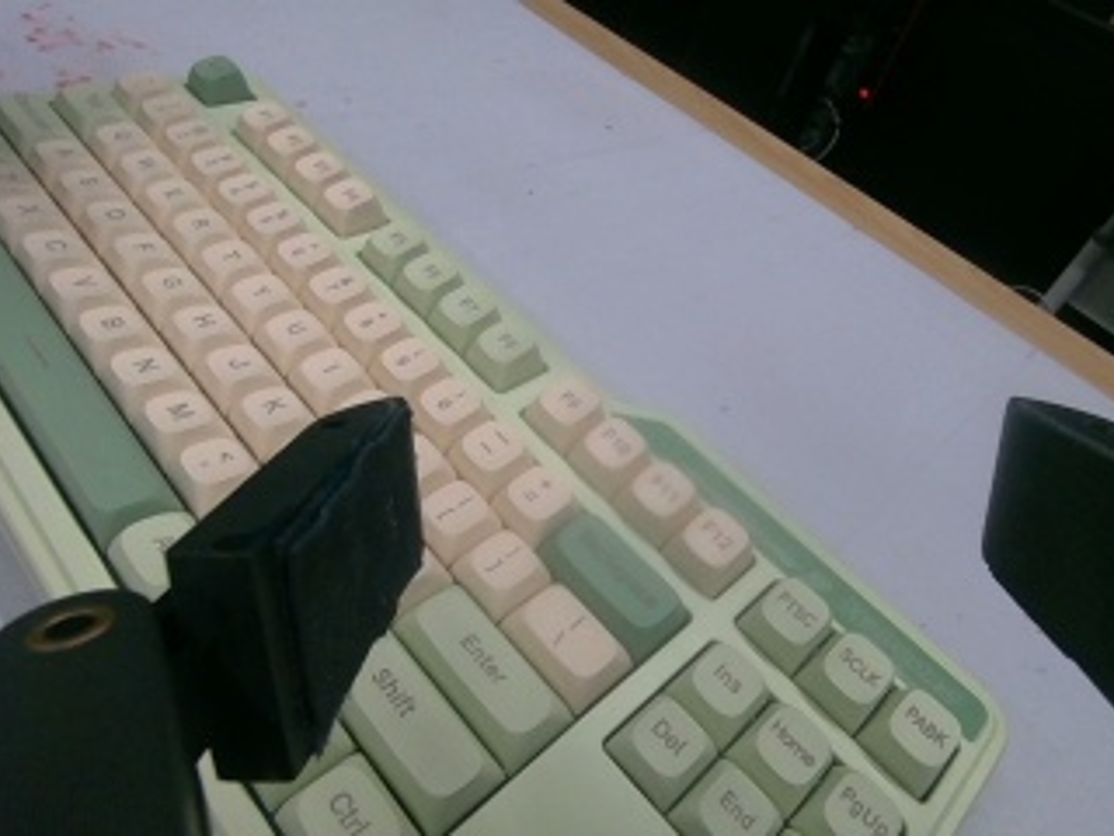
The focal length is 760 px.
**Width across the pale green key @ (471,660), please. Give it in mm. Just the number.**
15

